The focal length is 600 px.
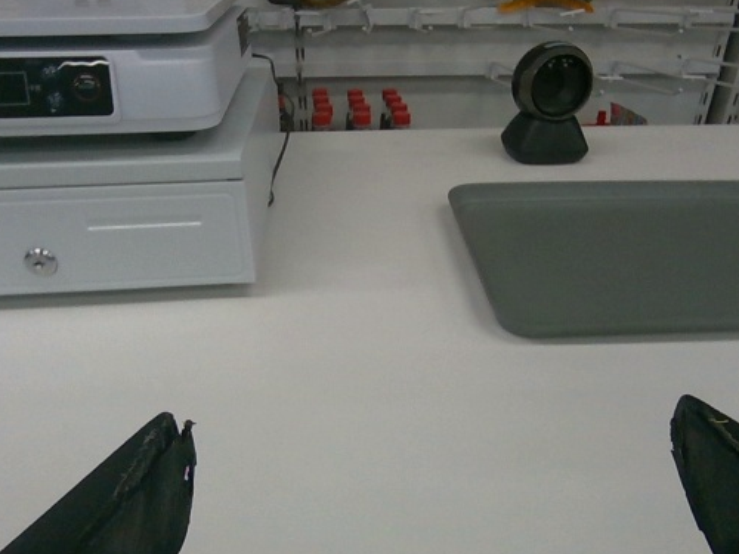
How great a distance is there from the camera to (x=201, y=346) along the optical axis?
0.404 meters

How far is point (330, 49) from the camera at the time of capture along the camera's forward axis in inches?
48.63

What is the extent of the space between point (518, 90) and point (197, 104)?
0.437 meters

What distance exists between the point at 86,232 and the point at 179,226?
65 mm

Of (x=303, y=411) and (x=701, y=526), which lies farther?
(x=303, y=411)

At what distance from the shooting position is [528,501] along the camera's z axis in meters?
0.289

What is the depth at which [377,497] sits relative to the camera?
0.292 m

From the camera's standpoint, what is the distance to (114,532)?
7.5cm

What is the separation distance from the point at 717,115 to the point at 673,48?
217 millimetres

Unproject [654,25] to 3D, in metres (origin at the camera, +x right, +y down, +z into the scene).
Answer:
(0.589, -0.523, 1.240)

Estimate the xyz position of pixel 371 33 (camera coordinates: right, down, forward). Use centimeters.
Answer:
(0.3, -49.8, 122.4)

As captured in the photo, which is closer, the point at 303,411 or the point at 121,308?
the point at 303,411

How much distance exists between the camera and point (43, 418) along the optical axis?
34.2 centimetres

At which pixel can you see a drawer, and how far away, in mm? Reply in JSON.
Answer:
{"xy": [64, 146], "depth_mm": 425}

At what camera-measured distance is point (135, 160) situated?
1.323 feet

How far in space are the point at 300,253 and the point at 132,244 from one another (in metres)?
0.146

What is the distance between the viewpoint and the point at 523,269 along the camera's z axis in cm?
49.1

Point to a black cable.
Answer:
[284, 149]

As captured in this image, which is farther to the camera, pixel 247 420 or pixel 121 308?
pixel 121 308
